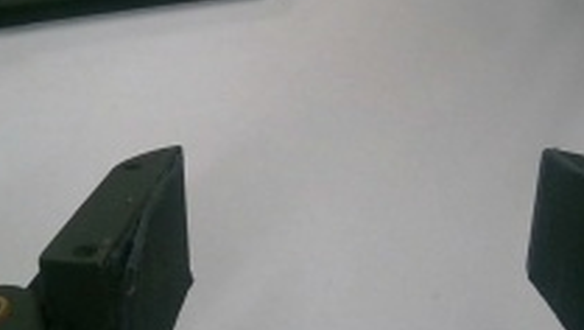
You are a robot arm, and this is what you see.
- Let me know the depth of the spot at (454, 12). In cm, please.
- The camera is 28.0 cm from the spot at (454, 12).
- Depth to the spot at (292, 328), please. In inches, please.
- Close to 6.9 in.
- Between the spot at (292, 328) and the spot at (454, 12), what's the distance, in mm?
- Somewhere around 174 mm.
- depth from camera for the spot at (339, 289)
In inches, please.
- Its depth is about 7.4 in.
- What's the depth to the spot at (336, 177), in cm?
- Somewhere near 21.0 cm.
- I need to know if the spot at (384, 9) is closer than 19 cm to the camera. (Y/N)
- N.
